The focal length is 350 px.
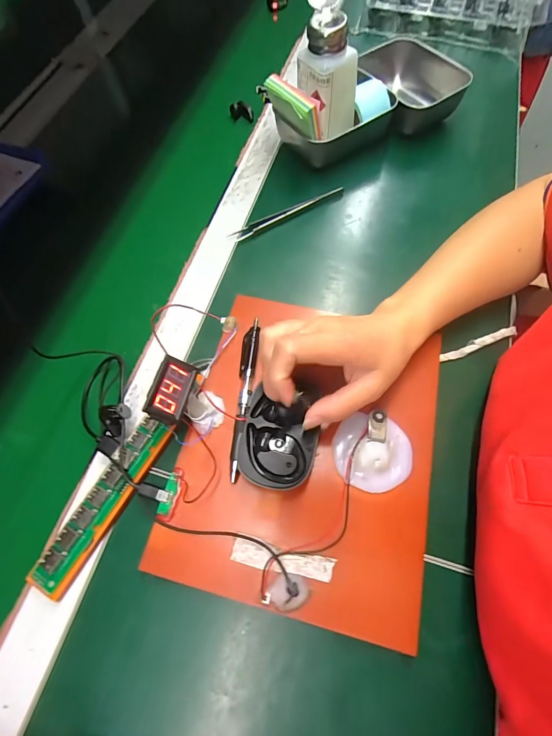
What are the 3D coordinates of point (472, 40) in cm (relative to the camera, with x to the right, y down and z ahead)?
(30.6, -50.9, 55.1)

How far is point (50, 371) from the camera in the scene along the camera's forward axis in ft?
1.971

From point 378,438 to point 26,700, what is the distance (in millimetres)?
308

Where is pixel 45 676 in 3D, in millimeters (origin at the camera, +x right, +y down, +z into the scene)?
(-162, 217, 249)

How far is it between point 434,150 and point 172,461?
1.665ft

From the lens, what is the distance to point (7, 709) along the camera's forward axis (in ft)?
0.790

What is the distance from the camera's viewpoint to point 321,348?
0.234 metres

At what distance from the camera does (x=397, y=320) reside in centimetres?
28.1

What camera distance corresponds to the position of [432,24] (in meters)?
0.546

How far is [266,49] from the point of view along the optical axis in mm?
632

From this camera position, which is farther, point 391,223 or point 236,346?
point 391,223

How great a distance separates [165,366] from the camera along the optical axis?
272mm

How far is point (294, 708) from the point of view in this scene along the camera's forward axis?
0.238m

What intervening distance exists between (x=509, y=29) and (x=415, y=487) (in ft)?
2.245

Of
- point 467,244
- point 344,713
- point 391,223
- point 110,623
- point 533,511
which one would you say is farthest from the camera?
point 391,223

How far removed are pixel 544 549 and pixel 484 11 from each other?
0.747m

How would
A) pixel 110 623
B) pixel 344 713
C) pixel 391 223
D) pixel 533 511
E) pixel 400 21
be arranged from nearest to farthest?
pixel 533 511, pixel 344 713, pixel 110 623, pixel 391 223, pixel 400 21

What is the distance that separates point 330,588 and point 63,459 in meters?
0.436

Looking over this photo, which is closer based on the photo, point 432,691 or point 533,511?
point 533,511

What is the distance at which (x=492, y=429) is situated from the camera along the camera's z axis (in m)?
0.262

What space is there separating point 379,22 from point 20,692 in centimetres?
89.7

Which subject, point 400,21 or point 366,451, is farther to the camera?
point 400,21

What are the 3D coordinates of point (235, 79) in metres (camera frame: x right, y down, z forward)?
(-0.077, -0.553, 0.678)
